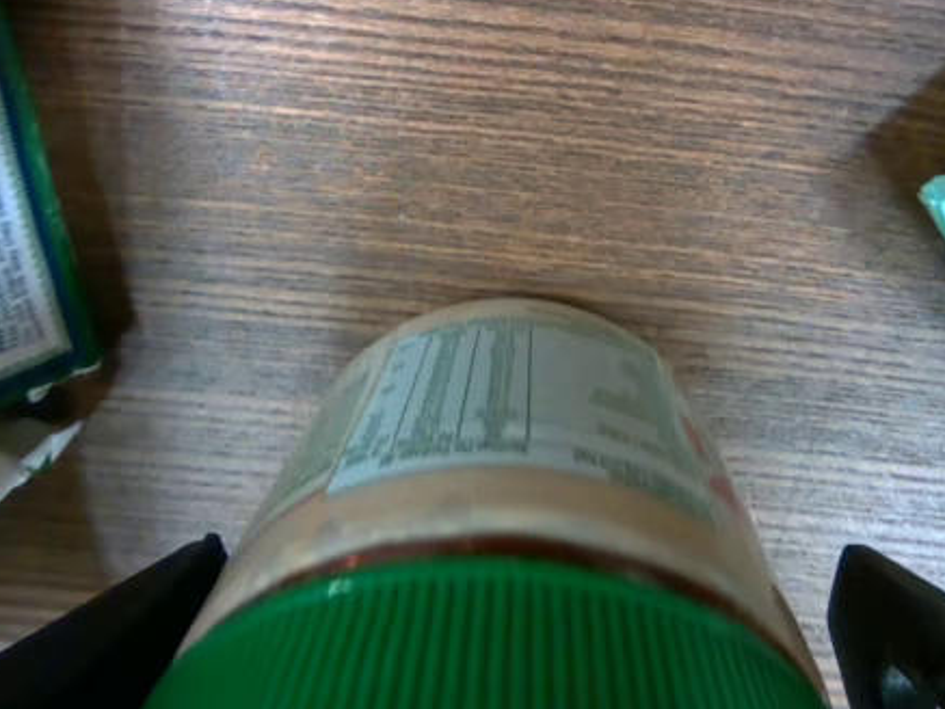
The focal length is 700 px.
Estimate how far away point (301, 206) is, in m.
0.106
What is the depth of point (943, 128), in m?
0.100
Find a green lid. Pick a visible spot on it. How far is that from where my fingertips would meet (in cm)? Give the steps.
Where the fingertips would meet: pixel (528, 577), depth: about 9.5 cm
Green lid: pixel (476, 632), depth: about 5.1 cm
Forward = object depth - fingertip depth = 5.1 - 9.5 = -4.4 cm
Right of the fingertips: about -0.4 cm
Down from the fingertips: about -1.2 cm
Distance = sqrt(forward^2 + right^2 + down^2) = sqrt((-4.4)^2 + (-0.4)^2 + (-1.2)^2) = 4.6 cm
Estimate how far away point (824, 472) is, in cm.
12.2
